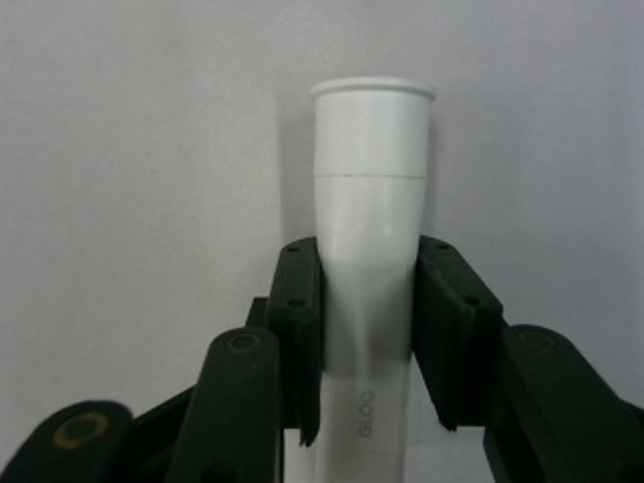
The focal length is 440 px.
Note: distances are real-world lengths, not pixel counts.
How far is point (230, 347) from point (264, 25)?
78 mm

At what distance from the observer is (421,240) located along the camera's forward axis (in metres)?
0.096

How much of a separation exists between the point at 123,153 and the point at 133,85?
1.7 centimetres

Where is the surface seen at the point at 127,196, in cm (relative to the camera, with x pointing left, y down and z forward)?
(4.8, -1.1, 10.9)

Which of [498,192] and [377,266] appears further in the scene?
[498,192]

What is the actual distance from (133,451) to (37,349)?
2.69 inches

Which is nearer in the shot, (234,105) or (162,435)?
(162,435)

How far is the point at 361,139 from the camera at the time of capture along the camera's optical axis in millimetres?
83

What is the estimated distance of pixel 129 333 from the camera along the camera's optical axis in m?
0.111

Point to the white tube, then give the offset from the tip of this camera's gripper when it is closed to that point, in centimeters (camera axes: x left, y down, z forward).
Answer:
[369,230], offset (0.3, -0.9, -3.0)

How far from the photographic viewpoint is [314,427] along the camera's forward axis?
0.259 feet

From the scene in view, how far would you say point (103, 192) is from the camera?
0.357ft

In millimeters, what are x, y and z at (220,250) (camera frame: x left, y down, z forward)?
(25, 2, 109)

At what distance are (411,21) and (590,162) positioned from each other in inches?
2.16

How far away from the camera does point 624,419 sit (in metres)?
0.054

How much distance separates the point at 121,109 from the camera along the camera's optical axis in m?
0.107

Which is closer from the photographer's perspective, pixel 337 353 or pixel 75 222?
pixel 337 353

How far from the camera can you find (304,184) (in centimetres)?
10.4
